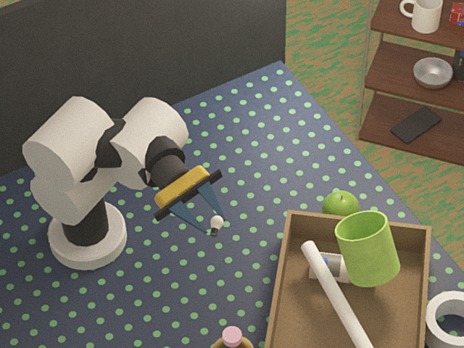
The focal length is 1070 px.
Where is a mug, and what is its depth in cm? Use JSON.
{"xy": [368, 252], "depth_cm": 179.5}
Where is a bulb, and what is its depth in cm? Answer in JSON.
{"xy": [215, 225], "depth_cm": 170.9}
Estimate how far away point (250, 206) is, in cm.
205.6
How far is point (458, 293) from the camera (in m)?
1.862
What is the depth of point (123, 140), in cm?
177.7
